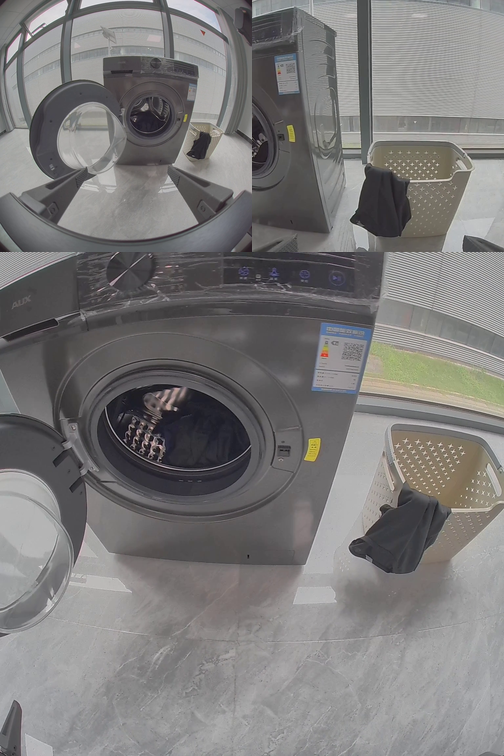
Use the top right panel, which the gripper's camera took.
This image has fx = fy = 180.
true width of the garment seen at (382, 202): 18.7 centimetres.
